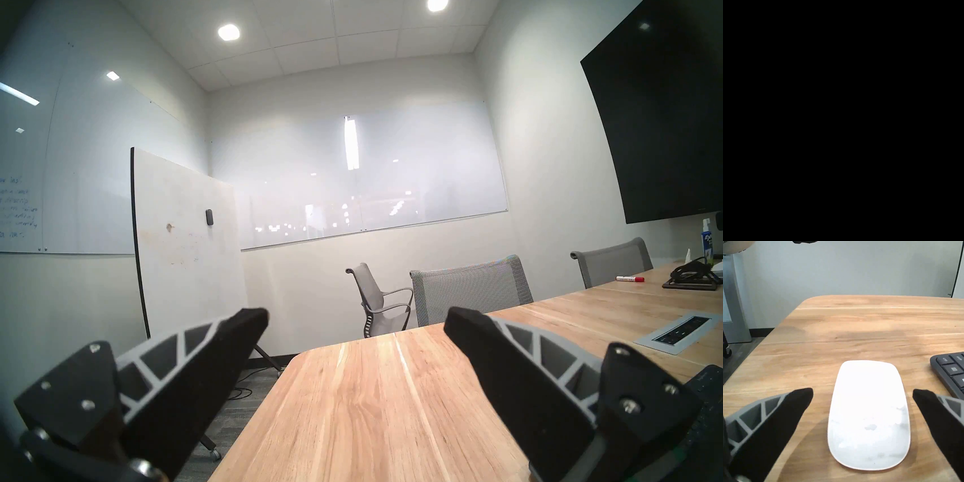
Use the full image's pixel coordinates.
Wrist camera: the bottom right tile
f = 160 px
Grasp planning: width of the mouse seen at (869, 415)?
I'd say 6.1 cm.

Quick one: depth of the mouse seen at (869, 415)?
It's 11.6 cm away.

